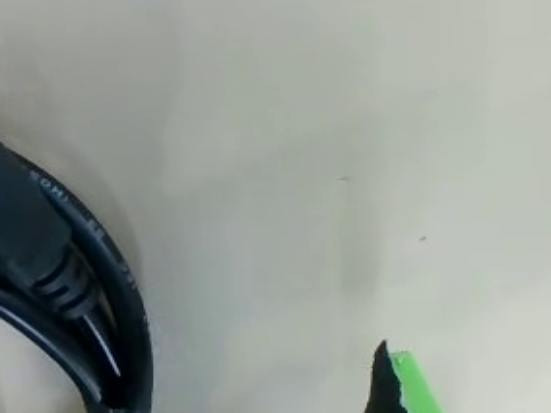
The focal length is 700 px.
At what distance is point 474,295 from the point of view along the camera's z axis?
0.174 metres

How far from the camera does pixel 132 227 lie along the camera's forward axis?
14.5 cm

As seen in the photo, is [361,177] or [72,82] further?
[361,177]

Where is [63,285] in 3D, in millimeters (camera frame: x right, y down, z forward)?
(-40, 15, 127)

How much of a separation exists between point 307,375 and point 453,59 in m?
0.083

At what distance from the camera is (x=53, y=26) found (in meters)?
0.125

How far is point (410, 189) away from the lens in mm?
157

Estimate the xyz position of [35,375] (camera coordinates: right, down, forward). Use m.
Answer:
(-0.055, 0.040, 0.154)

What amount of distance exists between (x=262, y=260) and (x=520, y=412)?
0.328 ft

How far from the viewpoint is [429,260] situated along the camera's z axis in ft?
0.545

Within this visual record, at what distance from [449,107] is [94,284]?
8.4cm

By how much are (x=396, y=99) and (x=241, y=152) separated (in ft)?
0.115

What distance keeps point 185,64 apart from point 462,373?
112mm

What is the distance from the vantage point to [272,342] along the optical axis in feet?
0.542

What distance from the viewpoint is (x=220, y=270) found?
154mm

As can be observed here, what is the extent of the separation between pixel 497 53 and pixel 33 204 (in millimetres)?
102

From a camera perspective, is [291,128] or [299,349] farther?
[299,349]

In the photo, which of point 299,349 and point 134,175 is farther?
point 299,349

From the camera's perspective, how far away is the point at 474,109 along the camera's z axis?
0.153 m

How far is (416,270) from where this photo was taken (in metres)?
0.166

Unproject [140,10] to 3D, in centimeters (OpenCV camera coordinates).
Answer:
(-2.5, -3.7, 12.8)
